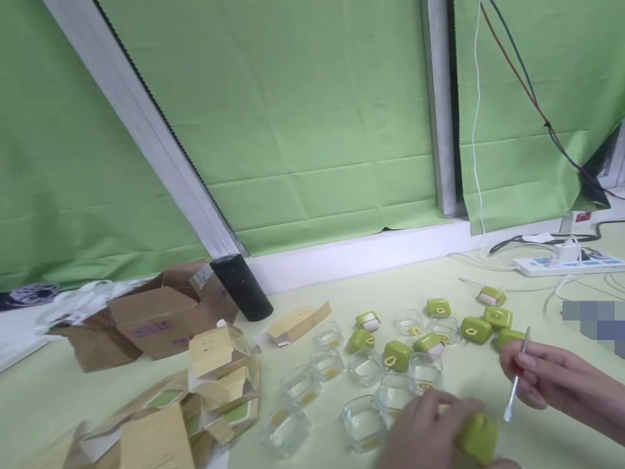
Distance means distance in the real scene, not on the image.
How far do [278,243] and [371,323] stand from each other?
440 mm

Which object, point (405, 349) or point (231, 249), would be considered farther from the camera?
point (231, 249)

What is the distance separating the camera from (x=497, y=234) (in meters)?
0.59

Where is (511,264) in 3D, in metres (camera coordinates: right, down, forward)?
(0.561, 0.116, 0.477)

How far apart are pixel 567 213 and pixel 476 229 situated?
13.83 inches

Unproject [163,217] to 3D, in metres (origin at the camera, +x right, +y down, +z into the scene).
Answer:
(-0.440, -0.071, 0.778)

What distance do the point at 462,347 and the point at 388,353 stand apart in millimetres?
131

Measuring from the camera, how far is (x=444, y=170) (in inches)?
23.13

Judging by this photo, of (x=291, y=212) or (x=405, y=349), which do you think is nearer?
(x=405, y=349)

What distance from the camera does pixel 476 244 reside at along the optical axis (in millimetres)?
599

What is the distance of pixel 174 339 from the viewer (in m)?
0.54

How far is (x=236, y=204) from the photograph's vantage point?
682mm

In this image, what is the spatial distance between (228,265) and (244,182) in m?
0.31

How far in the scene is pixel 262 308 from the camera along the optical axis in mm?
588

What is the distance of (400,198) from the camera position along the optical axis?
25.64 inches

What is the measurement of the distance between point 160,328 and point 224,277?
0.17m

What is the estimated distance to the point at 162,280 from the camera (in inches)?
26.31

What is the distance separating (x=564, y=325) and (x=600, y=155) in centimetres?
79.0

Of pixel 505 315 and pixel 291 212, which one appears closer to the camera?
pixel 505 315

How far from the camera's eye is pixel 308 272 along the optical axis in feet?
2.22

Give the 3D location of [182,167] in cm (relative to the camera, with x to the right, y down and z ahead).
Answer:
(-31.5, -22.8, 62.5)
